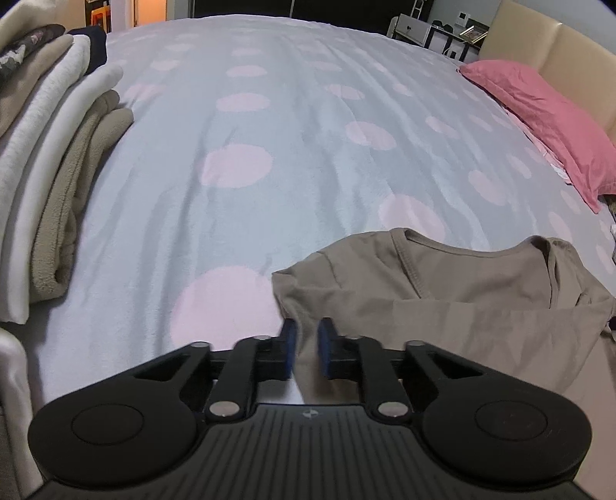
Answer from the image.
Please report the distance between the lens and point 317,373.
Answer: roughly 0.15 meters
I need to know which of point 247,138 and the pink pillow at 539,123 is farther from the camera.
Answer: the pink pillow at 539,123
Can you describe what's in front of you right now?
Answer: I'm looking over a bed covered with a pale blue sheet that has light pink dots. A taupe garment is spread out just beyond my black gripper, and a stack of folded cloth items stands on the left. A pink pillow lies near the padded headboard on the right.
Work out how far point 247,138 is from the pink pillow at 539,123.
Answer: roughly 0.86 meters
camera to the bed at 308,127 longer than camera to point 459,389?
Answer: yes
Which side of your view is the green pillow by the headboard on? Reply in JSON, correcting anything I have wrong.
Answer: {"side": "right", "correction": "the pillow by the headboard is pink, not green"}
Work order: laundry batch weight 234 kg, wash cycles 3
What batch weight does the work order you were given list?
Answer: 234 kg
